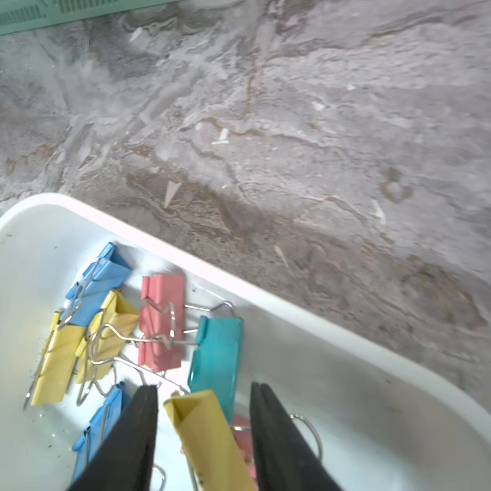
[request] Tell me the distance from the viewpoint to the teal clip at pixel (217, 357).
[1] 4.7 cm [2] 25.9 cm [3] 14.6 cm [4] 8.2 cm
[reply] [3]
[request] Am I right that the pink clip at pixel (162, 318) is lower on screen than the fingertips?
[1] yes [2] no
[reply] [2]
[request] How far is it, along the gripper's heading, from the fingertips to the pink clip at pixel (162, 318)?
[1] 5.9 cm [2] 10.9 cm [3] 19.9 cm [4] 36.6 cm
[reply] [1]
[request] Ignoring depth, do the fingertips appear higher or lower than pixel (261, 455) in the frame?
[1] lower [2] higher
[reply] [2]
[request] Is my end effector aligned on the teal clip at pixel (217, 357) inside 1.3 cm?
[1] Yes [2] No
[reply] [2]
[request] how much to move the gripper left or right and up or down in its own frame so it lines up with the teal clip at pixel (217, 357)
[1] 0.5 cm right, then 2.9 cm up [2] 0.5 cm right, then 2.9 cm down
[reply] [2]
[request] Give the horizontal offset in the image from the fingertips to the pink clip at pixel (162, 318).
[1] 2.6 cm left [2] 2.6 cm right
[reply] [1]
